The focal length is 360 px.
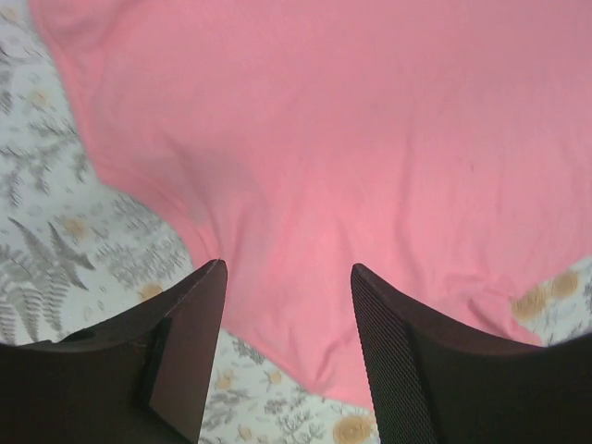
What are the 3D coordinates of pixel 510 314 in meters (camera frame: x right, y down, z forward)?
(0.217, 0.087, 0.351)

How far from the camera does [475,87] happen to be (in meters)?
0.291

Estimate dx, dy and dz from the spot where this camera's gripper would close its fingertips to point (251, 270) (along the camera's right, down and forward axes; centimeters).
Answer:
(-3.0, 2.0, 15.8)

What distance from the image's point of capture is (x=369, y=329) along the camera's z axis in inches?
4.39

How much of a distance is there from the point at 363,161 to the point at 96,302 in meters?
0.249

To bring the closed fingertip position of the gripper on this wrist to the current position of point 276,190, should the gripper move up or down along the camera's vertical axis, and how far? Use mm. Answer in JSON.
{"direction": "up", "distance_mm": 46}

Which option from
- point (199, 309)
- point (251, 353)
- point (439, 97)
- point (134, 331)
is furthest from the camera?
point (251, 353)

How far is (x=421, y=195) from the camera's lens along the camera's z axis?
1.013ft

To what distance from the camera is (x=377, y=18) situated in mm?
269

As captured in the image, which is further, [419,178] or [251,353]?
[251,353]

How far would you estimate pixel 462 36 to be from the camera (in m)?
0.280

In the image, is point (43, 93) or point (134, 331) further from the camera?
point (43, 93)

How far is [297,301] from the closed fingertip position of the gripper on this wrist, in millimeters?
177

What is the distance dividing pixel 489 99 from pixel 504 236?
12.3 cm

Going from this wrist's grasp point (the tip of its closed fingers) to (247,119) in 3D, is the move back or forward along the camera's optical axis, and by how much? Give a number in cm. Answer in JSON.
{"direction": "forward", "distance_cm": 12.7}

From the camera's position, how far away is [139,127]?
10.57 inches

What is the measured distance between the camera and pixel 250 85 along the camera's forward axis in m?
0.271

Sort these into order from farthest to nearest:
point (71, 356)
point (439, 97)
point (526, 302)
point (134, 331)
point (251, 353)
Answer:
1. point (526, 302)
2. point (251, 353)
3. point (439, 97)
4. point (134, 331)
5. point (71, 356)

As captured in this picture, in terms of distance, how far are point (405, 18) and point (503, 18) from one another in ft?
0.263

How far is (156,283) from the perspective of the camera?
0.301m

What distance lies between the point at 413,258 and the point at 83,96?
0.293m

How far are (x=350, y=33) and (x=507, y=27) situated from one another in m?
0.127

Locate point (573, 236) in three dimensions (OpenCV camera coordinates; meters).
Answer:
(0.268, 0.010, 0.337)

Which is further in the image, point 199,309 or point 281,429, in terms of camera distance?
point 281,429

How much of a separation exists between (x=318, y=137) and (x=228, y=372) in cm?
22.3

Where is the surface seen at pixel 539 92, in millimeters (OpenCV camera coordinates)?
(209, -110, 298)

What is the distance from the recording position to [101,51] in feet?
0.829
